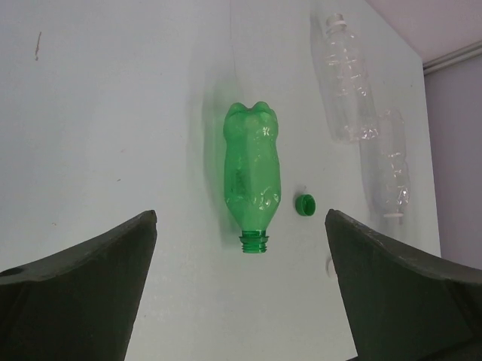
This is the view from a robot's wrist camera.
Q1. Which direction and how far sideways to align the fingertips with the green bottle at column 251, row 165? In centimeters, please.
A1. The TCP must translate sideways to align with the green bottle at column 251, row 165, by 1.1cm to the right.

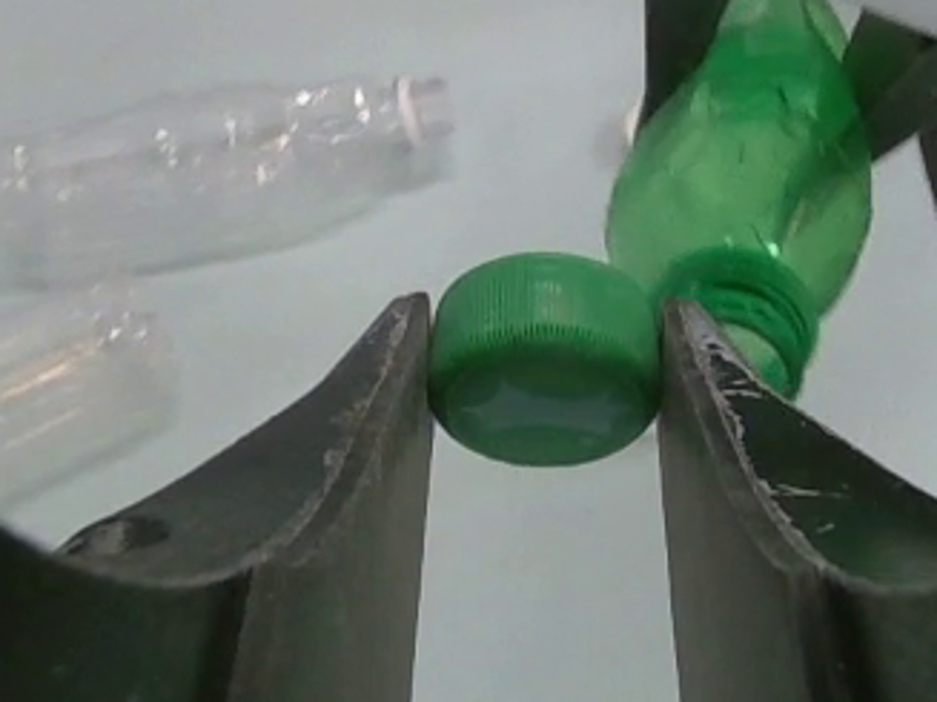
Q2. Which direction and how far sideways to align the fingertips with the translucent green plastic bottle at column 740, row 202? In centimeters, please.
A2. The TCP must translate sideways to align with the translucent green plastic bottle at column 740, row 202, by 3.6cm to the right.

